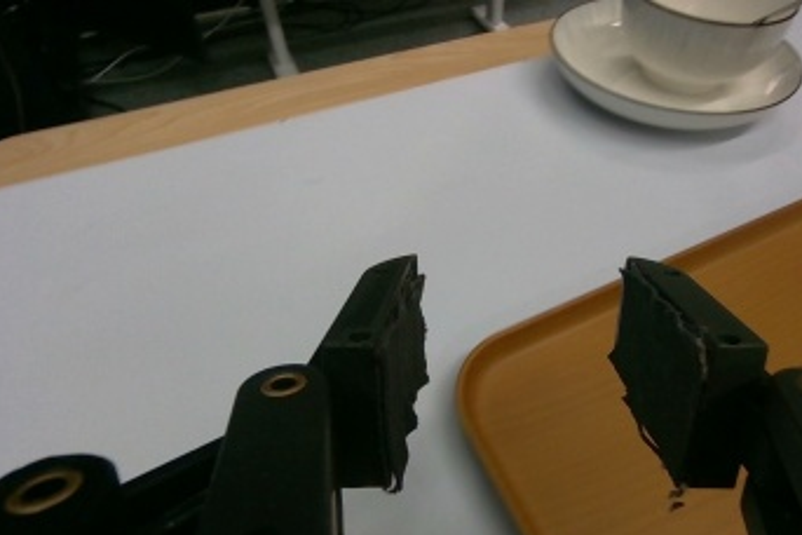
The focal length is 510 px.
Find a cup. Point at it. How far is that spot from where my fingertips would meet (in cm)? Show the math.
Where the fingertips would meet: pixel (517, 315), depth ≈ 11.4 cm
Cup: pixel (699, 41), depth ≈ 31.6 cm
Ahead = object depth − fingertip depth = 31.6 − 11.4 = 20.2 cm
Right of the fingertips ≈ 13.2 cm
Down from the fingertips ≈ -15.8 cm
Straight-line distance = √(ahead² + right² + down²) = √(20.2² + 13.2² + (-15.8)²) = 28.8 cm
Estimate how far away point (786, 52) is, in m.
0.37
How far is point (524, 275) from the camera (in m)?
0.27
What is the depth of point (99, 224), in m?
0.28
